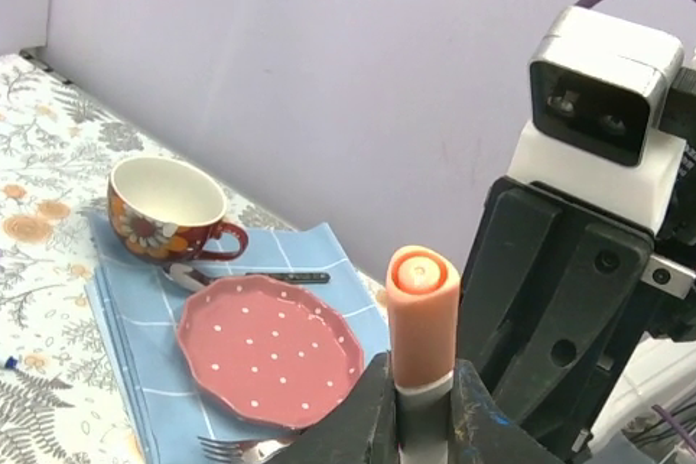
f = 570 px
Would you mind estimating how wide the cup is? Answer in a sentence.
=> The real width of the cup is roughly 4.3 inches.
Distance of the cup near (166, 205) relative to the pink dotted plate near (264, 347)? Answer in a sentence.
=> As the crow flies, the pink dotted plate near (264, 347) to the cup near (166, 205) is 7.5 inches.
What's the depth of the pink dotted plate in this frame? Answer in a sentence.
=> The distance from the camera to the pink dotted plate is 23.1 inches.
